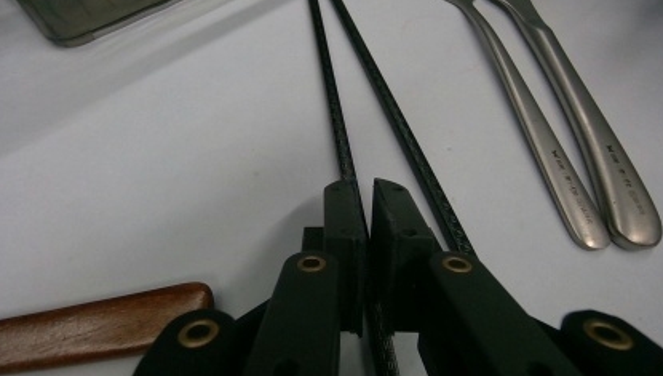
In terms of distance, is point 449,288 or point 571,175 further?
point 571,175

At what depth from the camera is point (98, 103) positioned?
5.15 inches

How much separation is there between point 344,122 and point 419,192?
40mm

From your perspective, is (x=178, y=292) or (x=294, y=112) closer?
(x=178, y=292)

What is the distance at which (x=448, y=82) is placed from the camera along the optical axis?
0.498ft

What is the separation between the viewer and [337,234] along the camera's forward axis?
0.08 metres

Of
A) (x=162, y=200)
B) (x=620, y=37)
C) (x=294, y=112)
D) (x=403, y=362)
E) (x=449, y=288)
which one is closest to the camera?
(x=449, y=288)

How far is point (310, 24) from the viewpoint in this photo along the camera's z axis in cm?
16.1

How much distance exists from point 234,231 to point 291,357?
0.07m

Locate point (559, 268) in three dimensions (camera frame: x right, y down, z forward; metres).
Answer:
(0.077, 0.027, 0.117)

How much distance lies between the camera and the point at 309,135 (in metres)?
0.13

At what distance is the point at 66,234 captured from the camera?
0.11m

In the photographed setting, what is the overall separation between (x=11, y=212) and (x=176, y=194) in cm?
5.0

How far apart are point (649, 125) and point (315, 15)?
0.16 meters

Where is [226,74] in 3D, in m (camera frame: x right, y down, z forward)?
(-0.044, -0.047, 0.143)

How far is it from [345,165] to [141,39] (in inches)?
4.12

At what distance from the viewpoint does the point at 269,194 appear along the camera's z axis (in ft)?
0.39

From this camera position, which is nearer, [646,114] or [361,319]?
[361,319]

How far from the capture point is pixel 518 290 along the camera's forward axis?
11.2 cm

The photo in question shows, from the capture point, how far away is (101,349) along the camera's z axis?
0.292 ft

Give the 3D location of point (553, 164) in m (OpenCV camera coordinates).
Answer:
(0.085, -0.009, 0.132)

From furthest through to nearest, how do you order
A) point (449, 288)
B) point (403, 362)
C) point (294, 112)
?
point (294, 112), point (403, 362), point (449, 288)

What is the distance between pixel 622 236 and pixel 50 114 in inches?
8.22
